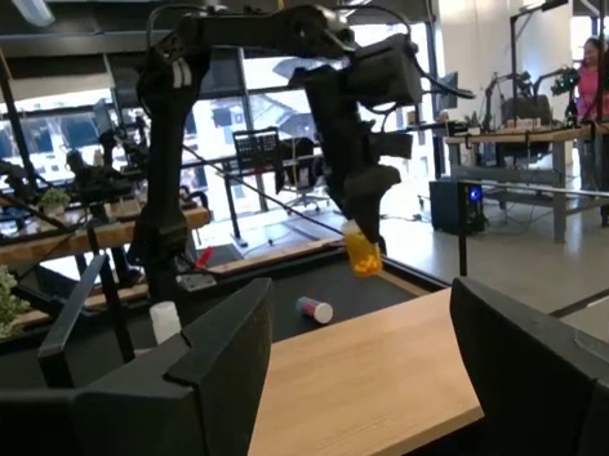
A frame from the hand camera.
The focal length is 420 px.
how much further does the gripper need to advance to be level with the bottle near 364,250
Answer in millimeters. That'd be 392 mm.
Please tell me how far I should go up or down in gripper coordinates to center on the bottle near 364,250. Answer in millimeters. It's 156 mm down in the gripper's frame.
